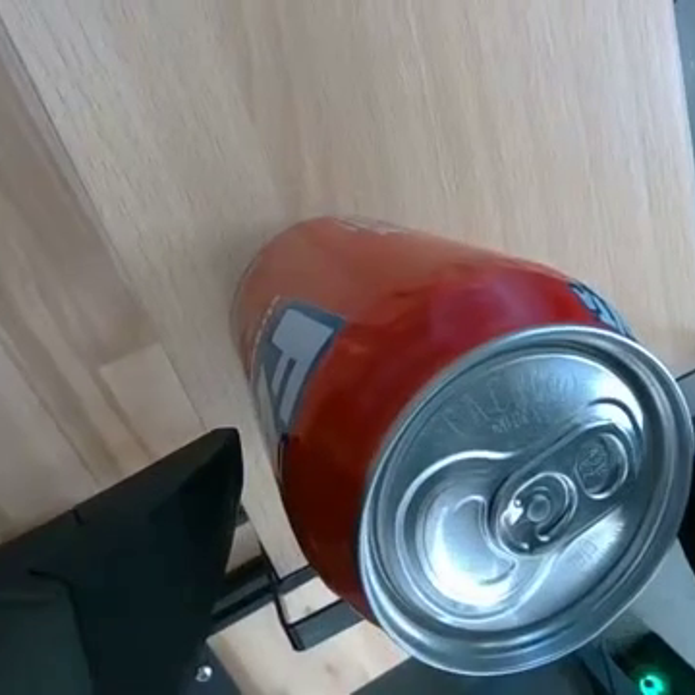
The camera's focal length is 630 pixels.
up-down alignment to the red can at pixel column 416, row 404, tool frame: up by 2.1 cm
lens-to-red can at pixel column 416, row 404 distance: 8.0 cm
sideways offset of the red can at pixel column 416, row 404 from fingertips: left by 1.0 cm
